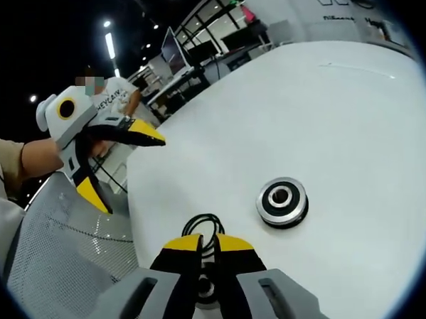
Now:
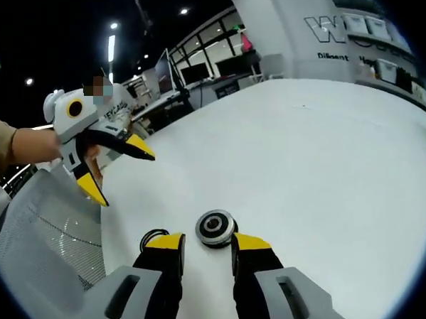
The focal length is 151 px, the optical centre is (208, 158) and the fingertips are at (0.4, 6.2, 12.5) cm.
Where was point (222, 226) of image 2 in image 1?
[292, 199]
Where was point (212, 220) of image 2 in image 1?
[278, 192]
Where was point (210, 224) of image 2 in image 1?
[276, 198]
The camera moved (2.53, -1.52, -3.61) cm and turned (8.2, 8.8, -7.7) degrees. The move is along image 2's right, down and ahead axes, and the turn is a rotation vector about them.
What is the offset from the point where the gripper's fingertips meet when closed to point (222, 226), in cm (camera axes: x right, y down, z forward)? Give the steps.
In image 1: (292, 199)
Lens distortion: too large to triangulate
Estimated depth ≈ 14.0 cm
Right of the camera ≈ 1.4 cm
Down from the camera ≈ 6.8 cm
From the fingertips = (right, down, depth) - fingertips = (1.4, 6.8, 14.0) - (0.4, 6.2, 12.5) = (1.0, 0.6, 1.5) cm
If I closed now, would that point be between the fingertips? maybe
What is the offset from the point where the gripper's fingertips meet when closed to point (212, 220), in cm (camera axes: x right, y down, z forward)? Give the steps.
In image 1: (278, 192)
Lens distortion: too large to triangulate
Estimated depth ≈ 15.1 cm
Right of the camera ≈ 0.4 cm
Down from the camera ≈ 6.6 cm
From the fingertips = (right, down, depth) - fingertips = (0.4, 6.6, 15.1) - (0.4, 6.2, 12.5) = (0.0, 0.4, 2.6) cm
If I closed now, would that point be between the fingertips? no
